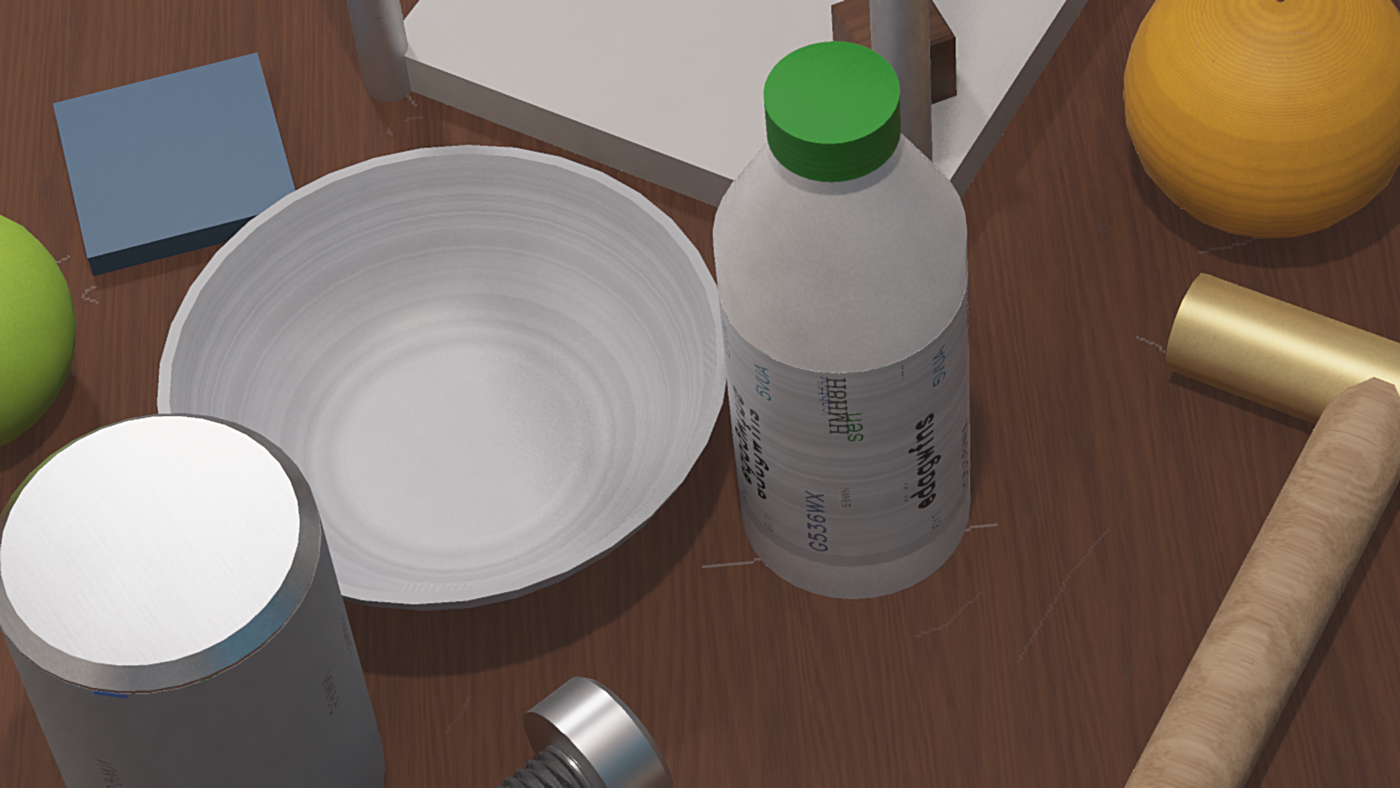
Between the bottle @ (845, 334) and the bowl @ (461, 365), the object deeper in the scene is the bowl.
Looking through the camera, the tile @ (172, 162) is about 38.3 inches away.
With point (237, 528) set to zero depth, point (81, 230) sits at 7.4 inches.
For point (253, 504) versus point (740, 81), closer to the camera is point (253, 504).
Point (1029, 172) sits 37.8 inches from the camera.
